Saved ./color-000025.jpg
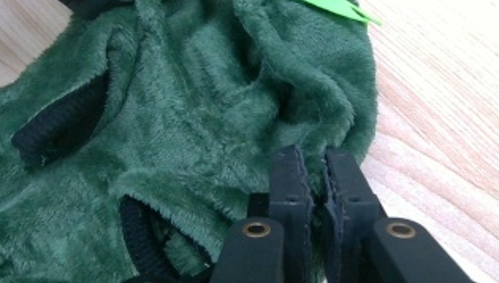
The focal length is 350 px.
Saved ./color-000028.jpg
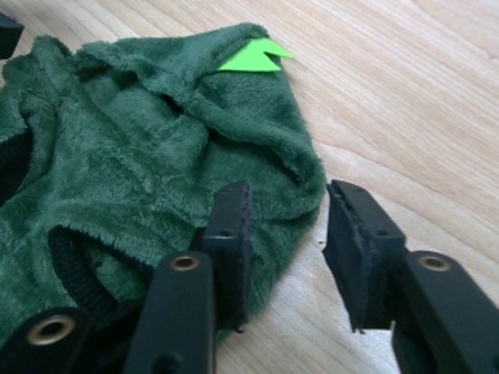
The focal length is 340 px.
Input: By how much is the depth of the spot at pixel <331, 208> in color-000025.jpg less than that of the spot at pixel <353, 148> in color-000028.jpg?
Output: 7.2 centimetres
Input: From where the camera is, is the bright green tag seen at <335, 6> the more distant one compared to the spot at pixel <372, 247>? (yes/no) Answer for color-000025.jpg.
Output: Yes
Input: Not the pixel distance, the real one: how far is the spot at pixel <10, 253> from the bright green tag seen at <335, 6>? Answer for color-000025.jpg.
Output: Approx. 14.4 centimetres
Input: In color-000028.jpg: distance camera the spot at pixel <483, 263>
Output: Approx. 12.8 centimetres
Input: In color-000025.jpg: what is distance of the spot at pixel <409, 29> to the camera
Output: Approx. 17.8 centimetres
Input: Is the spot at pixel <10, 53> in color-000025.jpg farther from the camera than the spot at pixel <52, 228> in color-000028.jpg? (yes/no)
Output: Yes
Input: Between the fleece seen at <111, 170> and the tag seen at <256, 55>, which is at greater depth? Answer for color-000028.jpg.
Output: The tag
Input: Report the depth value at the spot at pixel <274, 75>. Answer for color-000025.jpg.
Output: Approx. 13.1 centimetres
